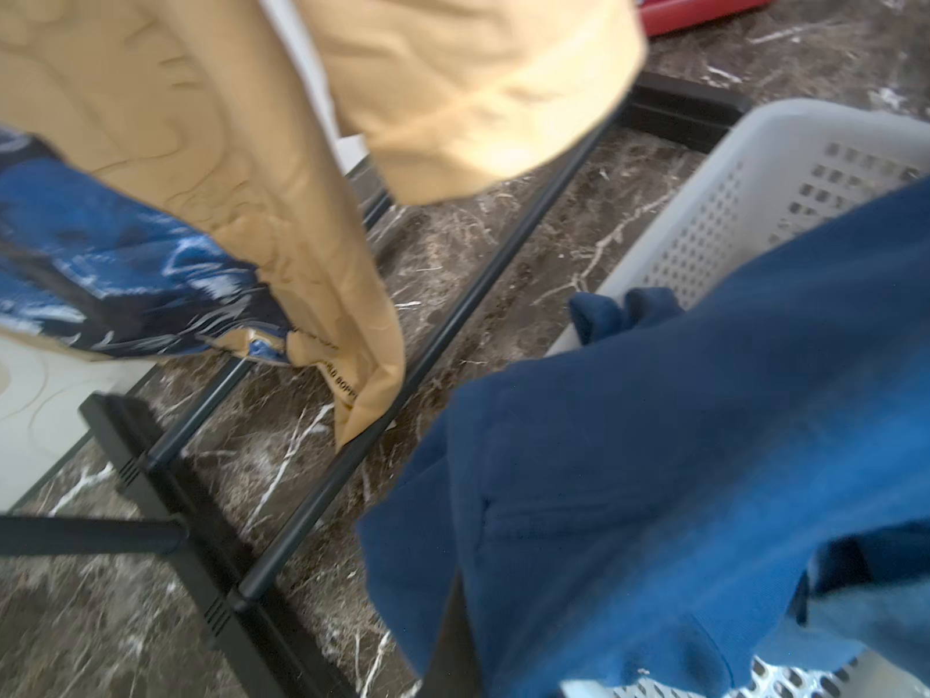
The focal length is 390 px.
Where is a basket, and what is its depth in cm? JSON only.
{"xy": [807, 158], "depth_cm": 26.4}
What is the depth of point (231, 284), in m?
0.24
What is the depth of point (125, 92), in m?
0.13
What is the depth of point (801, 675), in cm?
22.1
